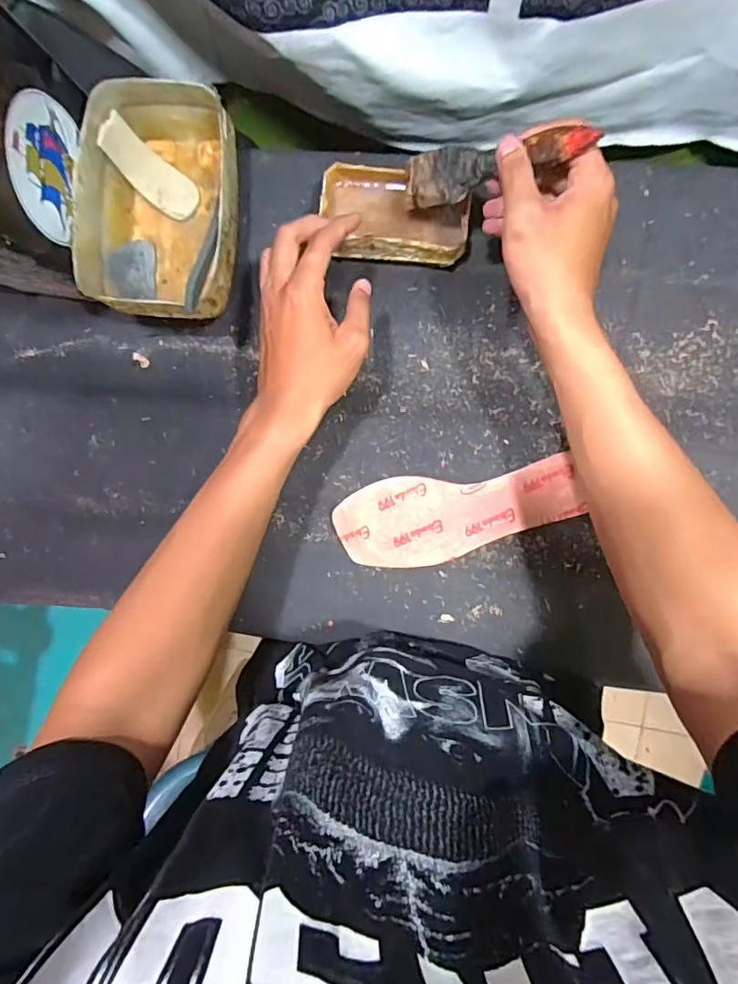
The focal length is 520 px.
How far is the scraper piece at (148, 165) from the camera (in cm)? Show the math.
Opposite edges: (100, 125), (194, 213)
True span parallel to the image plane: about 11.6 cm
Span in the image = sqrt((194 - 100)^2 + (213 - 125)^2) = 129 px
Depth = focal length * true span / span in the image = 520 * 11.6 / 129 = 46.8 cm
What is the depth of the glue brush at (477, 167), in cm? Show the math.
Opposite edges: (407, 182), (597, 143)
True span parallel to the image plane: about 13.9 cm
Span in the image = sqrt((597 - 407)^2 + (182 - 143)^2) = 194 px
Depth = focal length * true span / span in the image = 520 * 13.9 / 194 = 37.3 cm
